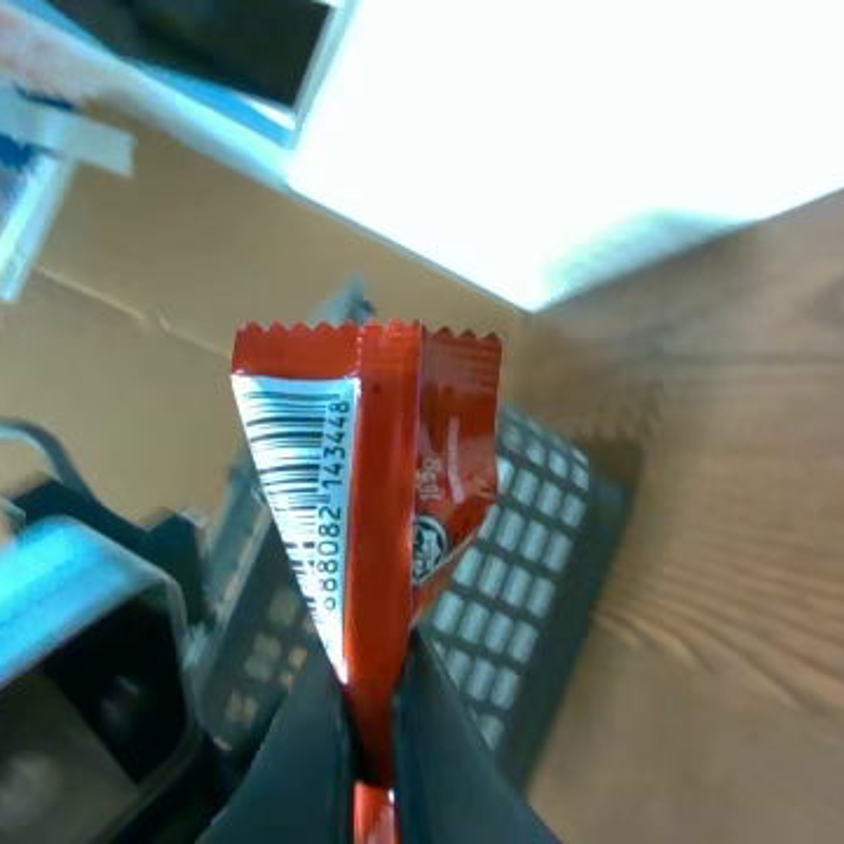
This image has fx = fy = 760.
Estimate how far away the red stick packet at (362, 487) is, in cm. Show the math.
Real size ≈ 4.4 cm
Endpoints: (354, 722), (368, 324)
Apparent size = √((368 - 354)² + (722 - 324)²) = 398 px
Depth = focal length × real size / apparent size = 760 × 4.4 / 398 = 8.4 cm
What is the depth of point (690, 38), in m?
0.473
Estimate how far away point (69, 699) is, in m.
0.111
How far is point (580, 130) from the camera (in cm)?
60.7
